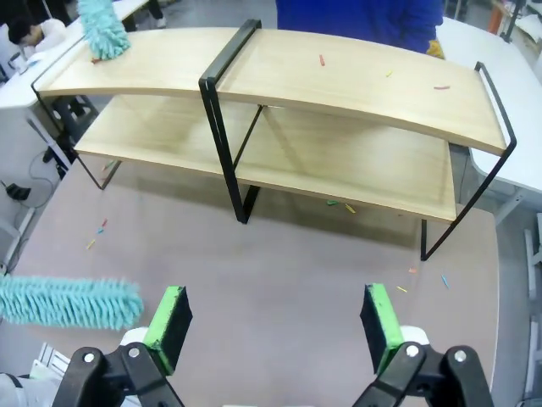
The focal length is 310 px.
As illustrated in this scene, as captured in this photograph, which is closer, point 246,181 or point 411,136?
point 246,181

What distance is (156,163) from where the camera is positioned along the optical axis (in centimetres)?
55.8

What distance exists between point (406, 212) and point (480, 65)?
29.4 centimetres

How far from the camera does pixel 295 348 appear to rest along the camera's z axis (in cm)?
52.0

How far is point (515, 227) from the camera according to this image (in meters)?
1.443

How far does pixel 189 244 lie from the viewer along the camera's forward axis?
642 mm

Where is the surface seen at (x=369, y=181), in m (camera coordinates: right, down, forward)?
(0.169, -0.049, 0.508)

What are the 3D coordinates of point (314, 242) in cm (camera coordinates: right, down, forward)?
(9.0, 6.8, 62.9)

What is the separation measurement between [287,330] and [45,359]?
71.0 cm

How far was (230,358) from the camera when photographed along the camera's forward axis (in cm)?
51.6

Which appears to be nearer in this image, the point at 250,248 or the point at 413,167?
the point at 413,167

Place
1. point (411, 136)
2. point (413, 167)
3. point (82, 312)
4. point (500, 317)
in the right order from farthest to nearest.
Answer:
1. point (500, 317)
2. point (411, 136)
3. point (413, 167)
4. point (82, 312)

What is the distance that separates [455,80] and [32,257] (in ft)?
3.331

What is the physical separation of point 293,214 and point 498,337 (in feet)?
4.438

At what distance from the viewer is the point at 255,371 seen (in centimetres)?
50.1

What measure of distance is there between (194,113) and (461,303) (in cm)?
70.0

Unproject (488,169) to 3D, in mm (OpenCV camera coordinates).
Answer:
(614, -114, 709)

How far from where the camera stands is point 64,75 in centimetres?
47.0

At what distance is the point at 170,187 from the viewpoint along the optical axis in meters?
0.724

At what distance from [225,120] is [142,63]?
21.9 centimetres

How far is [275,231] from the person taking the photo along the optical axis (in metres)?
0.646

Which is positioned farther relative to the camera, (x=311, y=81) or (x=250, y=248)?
(x=250, y=248)

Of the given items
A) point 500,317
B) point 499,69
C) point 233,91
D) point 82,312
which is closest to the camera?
point 233,91
